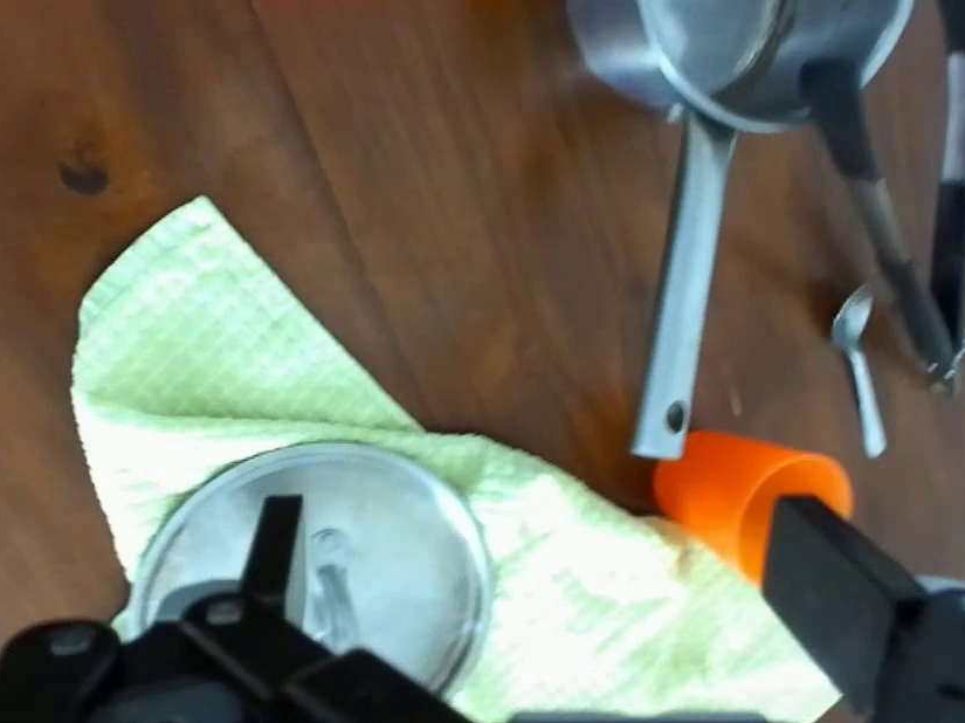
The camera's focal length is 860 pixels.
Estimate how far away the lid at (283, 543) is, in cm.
46.2
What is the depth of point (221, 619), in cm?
11.2
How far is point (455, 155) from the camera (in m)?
0.422
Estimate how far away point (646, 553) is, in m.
0.484
